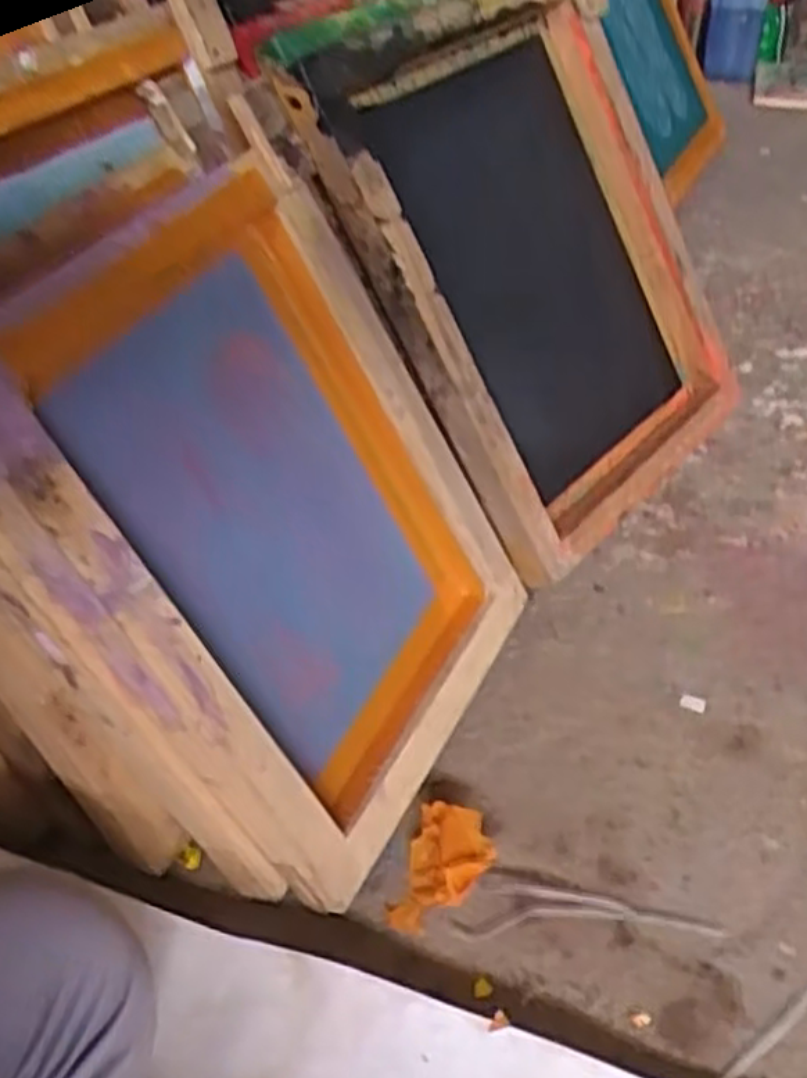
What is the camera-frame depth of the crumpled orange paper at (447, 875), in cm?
68.5
